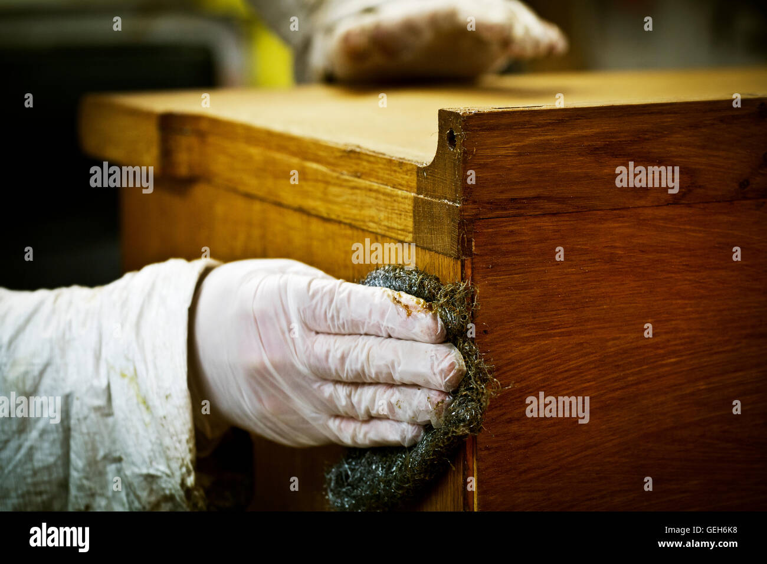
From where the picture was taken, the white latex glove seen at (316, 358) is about 68 centimetres away.
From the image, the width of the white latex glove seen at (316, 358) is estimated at 10 centimetres.
